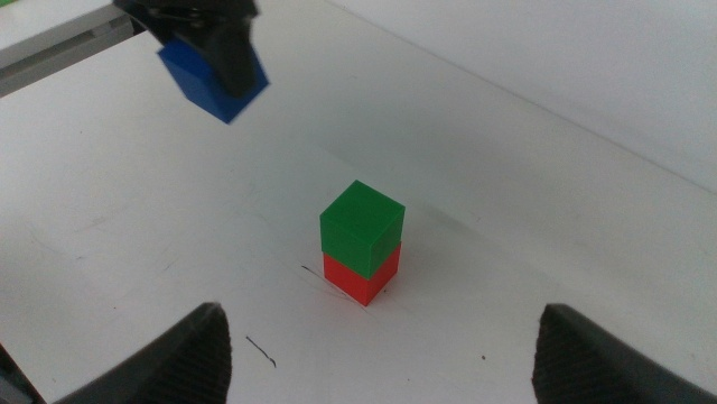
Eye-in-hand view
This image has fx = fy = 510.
Checking: how far is point (191, 288) from my camera right now? Answer: 0.461m.
Depth-wise, which is further back, point (152, 267) or point (104, 147)? Answer: Point (104, 147).
camera distance: point (267, 156) less than point (527, 333)? Reply YES or NO. Answer: NO.
How far does the camera sit from point (553, 18)? Answer: 0.587m.
Camera distance of point (231, 238)? Answer: 0.501m.
Can you measure point (152, 267) to point (527, 333)? Answer: 0.344m.
how far away is point (267, 156) from point (553, 18) Answer: 0.367m.
